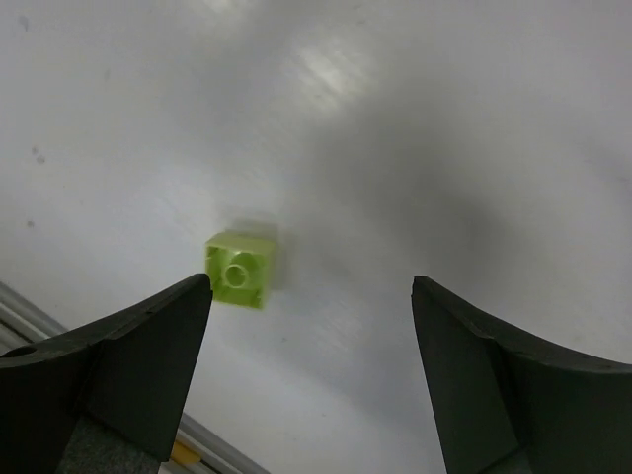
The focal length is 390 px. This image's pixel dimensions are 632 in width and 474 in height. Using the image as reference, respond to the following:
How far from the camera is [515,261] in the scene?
19.8 centimetres

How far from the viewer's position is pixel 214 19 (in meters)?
0.178

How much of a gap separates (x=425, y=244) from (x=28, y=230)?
221 mm

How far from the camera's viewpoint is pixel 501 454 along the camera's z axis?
0.075 meters

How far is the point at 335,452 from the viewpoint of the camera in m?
0.243

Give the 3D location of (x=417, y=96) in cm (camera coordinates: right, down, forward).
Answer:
(4.3, -6.4, 18.0)

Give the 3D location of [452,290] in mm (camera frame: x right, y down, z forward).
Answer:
(68, 30, 206)

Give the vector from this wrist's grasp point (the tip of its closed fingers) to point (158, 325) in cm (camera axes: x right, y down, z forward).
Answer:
(-3.9, 0.6, -4.5)

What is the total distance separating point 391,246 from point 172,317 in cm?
12.0

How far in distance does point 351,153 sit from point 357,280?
0.067 meters

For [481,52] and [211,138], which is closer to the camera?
[481,52]

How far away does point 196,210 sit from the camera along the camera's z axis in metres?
0.206

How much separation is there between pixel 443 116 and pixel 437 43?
0.032 metres

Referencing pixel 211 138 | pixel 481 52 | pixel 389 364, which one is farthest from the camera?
pixel 389 364

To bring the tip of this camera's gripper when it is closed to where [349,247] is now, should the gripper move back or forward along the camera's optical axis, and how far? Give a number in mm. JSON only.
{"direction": "forward", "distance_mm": 55}

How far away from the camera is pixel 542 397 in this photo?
0.197ft

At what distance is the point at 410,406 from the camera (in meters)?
0.229

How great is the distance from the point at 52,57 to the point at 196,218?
10.4 cm

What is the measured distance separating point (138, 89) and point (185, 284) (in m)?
0.117

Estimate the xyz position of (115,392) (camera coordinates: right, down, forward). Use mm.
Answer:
(-46, 34, 84)

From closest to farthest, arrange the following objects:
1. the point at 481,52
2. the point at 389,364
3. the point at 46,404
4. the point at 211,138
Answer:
the point at 46,404 < the point at 481,52 < the point at 211,138 < the point at 389,364

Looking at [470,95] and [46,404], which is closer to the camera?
[46,404]

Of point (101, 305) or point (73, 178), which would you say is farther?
point (101, 305)

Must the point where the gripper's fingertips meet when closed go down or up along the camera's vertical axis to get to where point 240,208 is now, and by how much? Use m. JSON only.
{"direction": "up", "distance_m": 0.032}

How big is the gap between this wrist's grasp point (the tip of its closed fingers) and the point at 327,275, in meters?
0.061

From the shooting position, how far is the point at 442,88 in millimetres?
178

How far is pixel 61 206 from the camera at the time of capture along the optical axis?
0.695 feet
